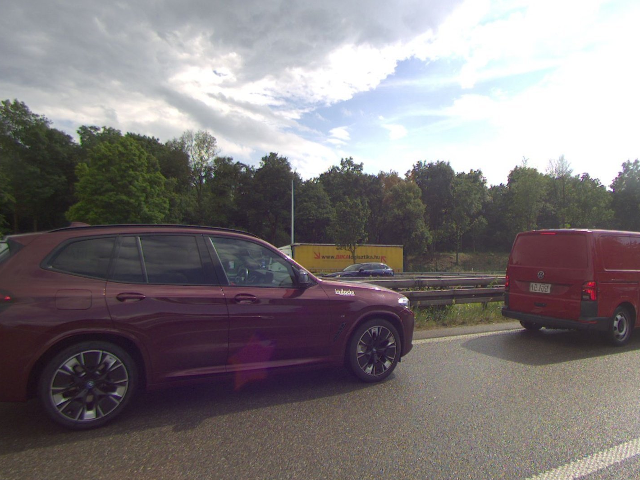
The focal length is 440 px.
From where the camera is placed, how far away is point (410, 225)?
60.7 meters

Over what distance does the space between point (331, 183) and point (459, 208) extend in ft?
64.6

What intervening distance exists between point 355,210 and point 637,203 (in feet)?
213

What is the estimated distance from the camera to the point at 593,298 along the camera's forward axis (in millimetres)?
6895

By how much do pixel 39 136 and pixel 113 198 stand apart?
32.9m

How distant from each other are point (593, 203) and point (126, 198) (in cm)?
7061

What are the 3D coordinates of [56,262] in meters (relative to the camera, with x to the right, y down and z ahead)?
(-2.19, 0.18, 3.83)

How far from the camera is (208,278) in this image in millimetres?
4268

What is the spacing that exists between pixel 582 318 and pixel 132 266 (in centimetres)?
654

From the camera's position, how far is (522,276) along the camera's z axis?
780 cm

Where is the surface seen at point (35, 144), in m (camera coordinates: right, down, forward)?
(-34.90, -11.28, 57.04)

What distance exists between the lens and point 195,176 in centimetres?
6905

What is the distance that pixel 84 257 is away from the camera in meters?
4.21

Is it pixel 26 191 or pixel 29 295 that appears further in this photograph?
pixel 26 191

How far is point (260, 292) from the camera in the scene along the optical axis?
439 centimetres

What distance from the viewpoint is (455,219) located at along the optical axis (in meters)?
70.1

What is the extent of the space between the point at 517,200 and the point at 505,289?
7048 cm

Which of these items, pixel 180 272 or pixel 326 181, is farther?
pixel 326 181

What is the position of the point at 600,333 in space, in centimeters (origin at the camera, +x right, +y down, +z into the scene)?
(461, 148, 701)

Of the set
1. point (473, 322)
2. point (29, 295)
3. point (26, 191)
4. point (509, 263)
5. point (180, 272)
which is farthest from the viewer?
point (26, 191)

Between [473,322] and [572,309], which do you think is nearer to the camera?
[572,309]

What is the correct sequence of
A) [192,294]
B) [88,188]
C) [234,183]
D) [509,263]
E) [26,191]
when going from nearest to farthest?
[192,294]
[509,263]
[88,188]
[26,191]
[234,183]

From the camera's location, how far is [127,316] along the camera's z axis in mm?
3790
